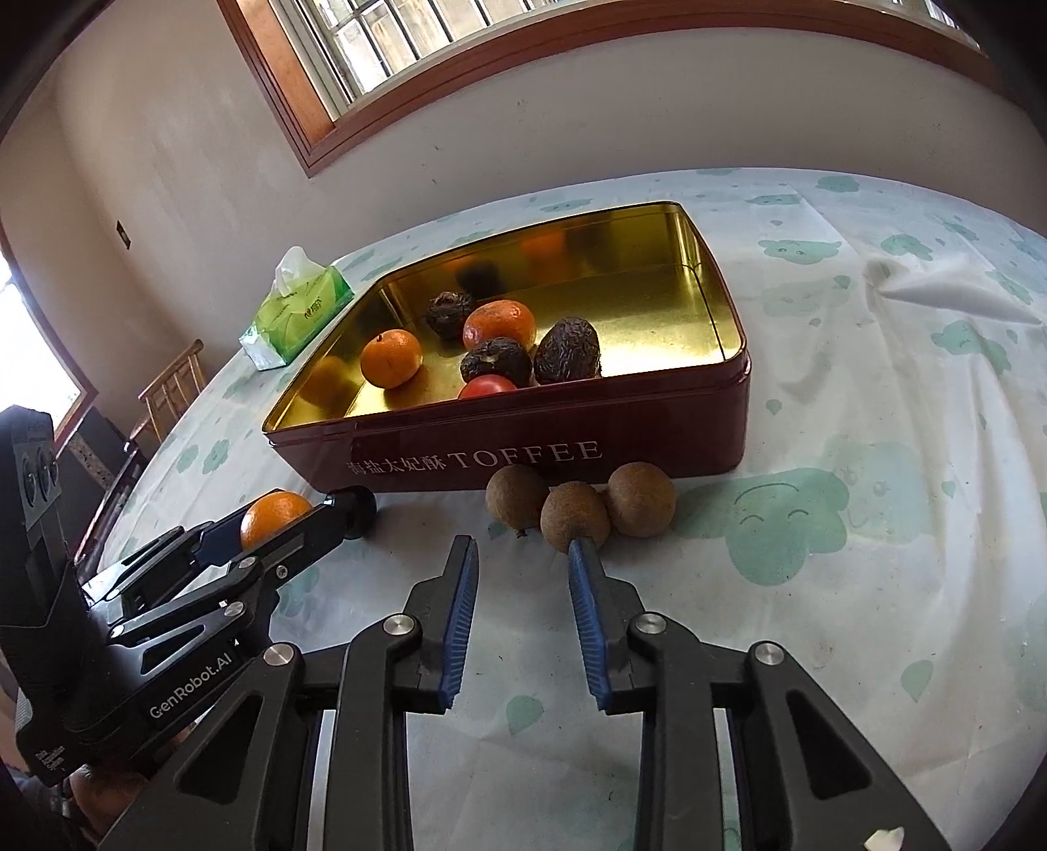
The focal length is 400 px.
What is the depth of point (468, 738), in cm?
10.5
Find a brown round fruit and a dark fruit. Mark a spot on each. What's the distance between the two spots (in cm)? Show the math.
Brown round fruit: at (517, 491), depth ~ 14.3 cm
Dark fruit: at (568, 353), depth ~ 18.0 cm
Offset in the image plane ~ 6.3 cm
Depth offset = 18.0 - 14.3 = 3.7 cm
Straight-line distance = sqrt(offset in the image plane**2 + depth offset**2) = sqrt(6.3**2 + 3.7**2) = 7.3 cm
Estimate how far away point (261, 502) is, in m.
0.147
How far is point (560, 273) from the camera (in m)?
0.275
